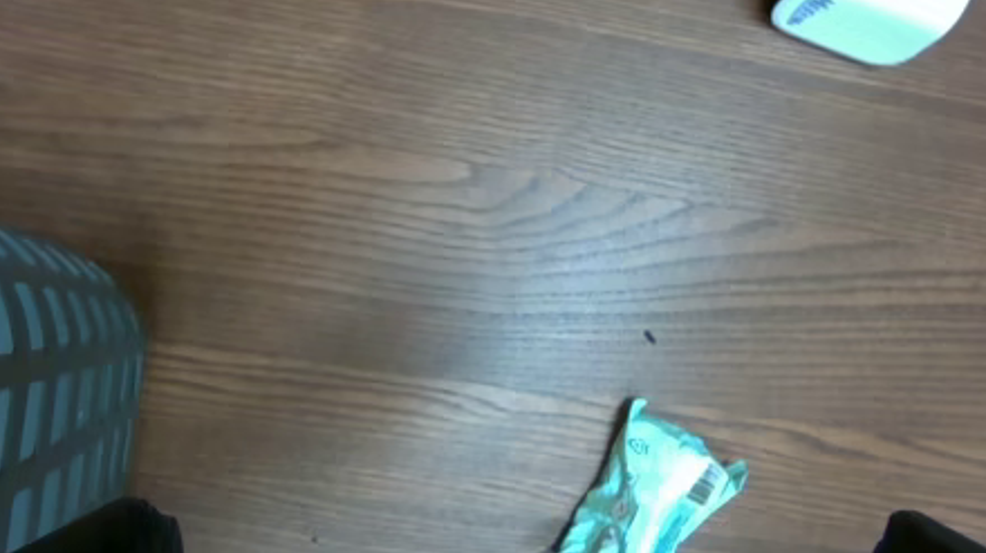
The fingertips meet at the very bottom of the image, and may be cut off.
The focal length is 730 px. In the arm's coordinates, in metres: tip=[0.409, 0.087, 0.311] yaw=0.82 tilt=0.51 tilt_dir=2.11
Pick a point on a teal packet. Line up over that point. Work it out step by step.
Teal packet: at (666, 484)
Spot straight below the gripper: (433, 363)
Gap right in the image ~ 0.126 m
Gap up in the image ~ -0.064 m
Image right, in the arm's axes = (cos(yaw), sin(yaw)) = (cos(0.82), sin(0.82)) = (0.682, 0.731)
Image up, in the arm's axes = (-sin(yaw), cos(yaw)) = (-0.731, 0.682)
Move = gap right * image right + gap up * image up = 0.126 * (0.682, 0.731) + (-0.064) * (-0.731, 0.682) = (0.133, 0.048) m
New position = tip + move = (0.409, 0.087) + (0.133, 0.048) = (0.542, 0.135) m
Distance to move = sqrt(0.133**2 + 0.048**2) = 0.141 m
Lined up before the move (within 0.02 m)? 0.141 >= 0.02, so no
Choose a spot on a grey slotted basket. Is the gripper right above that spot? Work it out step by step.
Grey slotted basket: at (14, 316)
Spot straight below the gripper: (433, 363)
Gap right in the image ~ -0.133 m
Gap up in the image ~ 0.027 m
Image right, in the arm's axes = (cos(yaw), sin(yaw)) = (cos(0.82), sin(0.82)) = (0.682, 0.731)
Image up, in the arm's axes = (-sin(yaw), cos(yaw)) = (-0.731, 0.682)
Move = gap right * image right + gap up * image up = -0.133 * (0.682, 0.731) + 0.027 * (-0.731, 0.682) = (-0.110, -0.079) m
New position = tip + move = (0.409, 0.087) + (-0.110, -0.079) = (0.299, 0.008) m
Distance to move = sqrt((-0.110)**2 + (-0.079)**2) = 0.135 m
Lined up (within 0.02 m)? 0.135 >= 0.02, so no
